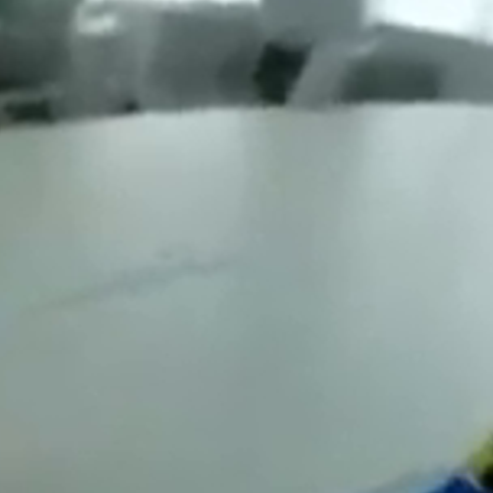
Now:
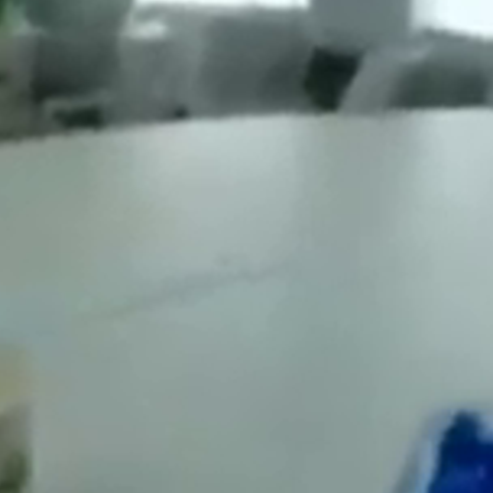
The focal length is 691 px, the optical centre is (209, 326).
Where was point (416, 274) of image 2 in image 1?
[356, 266]
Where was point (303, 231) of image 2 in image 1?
[242, 224]
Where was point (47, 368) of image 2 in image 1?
out of view
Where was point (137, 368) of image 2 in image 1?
[66, 363]
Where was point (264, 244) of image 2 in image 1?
[202, 238]
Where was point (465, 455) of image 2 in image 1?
moved
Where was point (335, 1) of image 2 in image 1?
out of view
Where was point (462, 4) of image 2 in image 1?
out of view
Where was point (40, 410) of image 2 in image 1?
out of view
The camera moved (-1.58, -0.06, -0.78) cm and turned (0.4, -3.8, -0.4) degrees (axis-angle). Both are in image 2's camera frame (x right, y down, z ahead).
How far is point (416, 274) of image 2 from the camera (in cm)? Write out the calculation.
In image 1: (356, 266)
Lens distortion: too large to triangulate
Estimated depth ≈ 60.3 cm
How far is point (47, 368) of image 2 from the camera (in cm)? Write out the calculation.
In image 1: out of view, so can't triangulate
Estimated depth ≈ 43.1 cm
